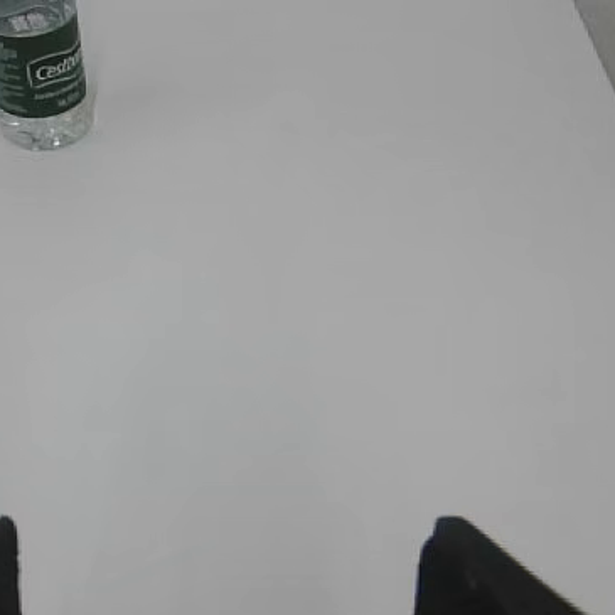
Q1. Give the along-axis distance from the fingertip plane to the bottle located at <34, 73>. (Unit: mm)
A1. About 423 mm along the axis.

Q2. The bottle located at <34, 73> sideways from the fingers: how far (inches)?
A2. Something like 3.9 in to the left.

